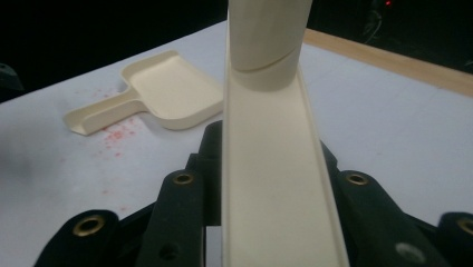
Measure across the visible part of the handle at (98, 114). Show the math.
Actual span: about 8.6 cm
Endpoints: (69, 127), (139, 98)
Span in pixels = sqrt((139 - 69)^2 + (127 - 98)^2) = 76 px
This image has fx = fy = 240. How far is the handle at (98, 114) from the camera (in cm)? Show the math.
Distance = focal length * actual span / span in pixels = 240 * 8.6 / 76 = 27.2 cm
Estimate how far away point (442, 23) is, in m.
1.333
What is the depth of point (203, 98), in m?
0.310
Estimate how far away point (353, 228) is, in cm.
6.0
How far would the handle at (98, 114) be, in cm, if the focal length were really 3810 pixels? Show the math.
Distance = focal length * actual span / span in pixels = 3810 * 8.6 / 76 = 431.1 cm
